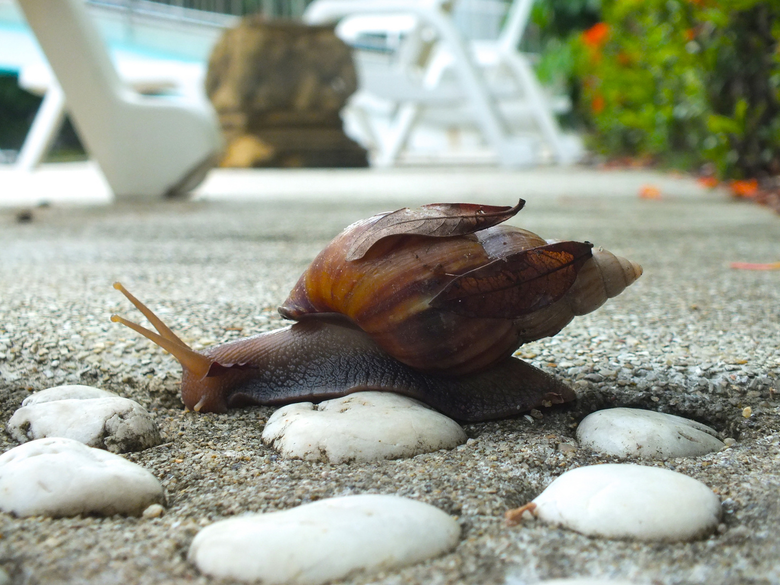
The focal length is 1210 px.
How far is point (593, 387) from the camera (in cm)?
29.8
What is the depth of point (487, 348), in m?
0.276
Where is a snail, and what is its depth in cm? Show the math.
Pixel: (412, 317)
Edge pixels: (115, 320), (638, 270)
Size in the image = sqrt((638 - 115)**2 + (320 - 270)**2) = 525 px
Real size ~ 12.1 cm
Distance = focal length * real size / size in the image = 1210 * 12.1 / 525 = 27.9 cm
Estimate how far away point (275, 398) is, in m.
0.293
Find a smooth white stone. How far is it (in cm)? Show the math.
Pixel: (361, 429)
Edge pixels: (264, 430), (460, 427)
Size in the image = sqrt((460 - 264)**2 + (430 - 427)**2) = 196 px
Real size ~ 4.4 cm
Distance = focal length * real size / size in the image = 1210 * 4.4 / 196 = 27.2 cm
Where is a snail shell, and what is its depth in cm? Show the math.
Pixel: (444, 267)
Edge pixels: (279, 308), (638, 277)
Size in the image = sqrt((638 - 279)**2 + (308 - 277)**2) = 360 px
Real size ~ 8.2 cm
Distance = focal length * real size / size in the image = 1210 * 8.2 / 360 = 27.6 cm
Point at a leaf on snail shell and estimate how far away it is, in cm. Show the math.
Pixel: (432, 222)
Edge pixels: (356, 238), (524, 203)
Size in the image = sqrt((524 - 356)**2 + (238 - 203)**2) = 172 px
Real size ~ 3.9 cm
Distance = focal length * real size / size in the image = 1210 * 3.9 / 172 = 27.4 cm
